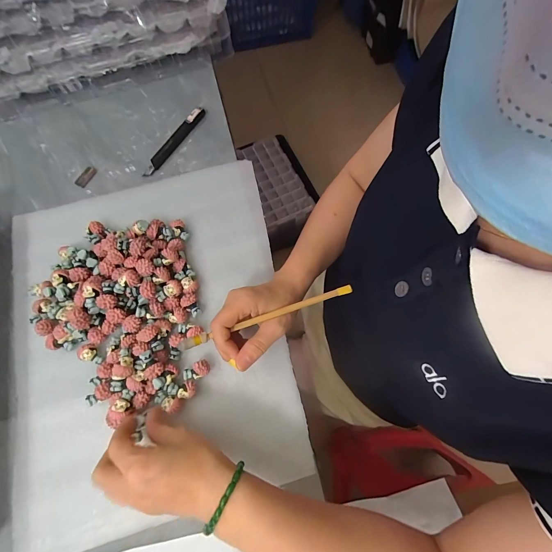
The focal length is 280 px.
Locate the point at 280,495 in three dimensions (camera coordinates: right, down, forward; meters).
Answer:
(0.004, 0.186, 0.237)

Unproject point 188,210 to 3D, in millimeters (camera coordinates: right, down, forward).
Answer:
(-122, -90, 390)

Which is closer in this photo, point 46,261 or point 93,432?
point 93,432

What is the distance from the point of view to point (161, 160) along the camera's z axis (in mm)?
413

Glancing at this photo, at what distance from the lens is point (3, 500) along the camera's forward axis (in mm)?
301

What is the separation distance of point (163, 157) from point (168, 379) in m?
0.310

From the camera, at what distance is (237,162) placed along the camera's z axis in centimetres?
40.9

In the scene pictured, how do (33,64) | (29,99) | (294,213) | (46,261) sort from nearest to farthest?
(46,261) → (33,64) → (29,99) → (294,213)

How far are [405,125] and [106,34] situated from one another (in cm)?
44.9

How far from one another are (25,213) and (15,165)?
0.091 meters

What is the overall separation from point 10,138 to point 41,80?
10.1 cm

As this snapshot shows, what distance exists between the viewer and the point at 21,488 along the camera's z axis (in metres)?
0.303

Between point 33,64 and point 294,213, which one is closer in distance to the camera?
point 33,64

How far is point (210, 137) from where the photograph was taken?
17.14 inches

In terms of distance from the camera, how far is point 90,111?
45.3cm

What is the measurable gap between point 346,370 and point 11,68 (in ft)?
2.205

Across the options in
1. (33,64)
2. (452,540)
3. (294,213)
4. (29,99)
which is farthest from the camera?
(294,213)

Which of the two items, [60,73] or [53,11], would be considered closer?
[53,11]

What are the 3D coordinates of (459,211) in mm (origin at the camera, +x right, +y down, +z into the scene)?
(116, -41, 177)

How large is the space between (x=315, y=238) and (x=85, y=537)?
40.0cm

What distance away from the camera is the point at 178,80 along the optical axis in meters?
0.470

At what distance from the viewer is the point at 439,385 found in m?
0.224

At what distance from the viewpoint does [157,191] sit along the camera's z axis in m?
0.399
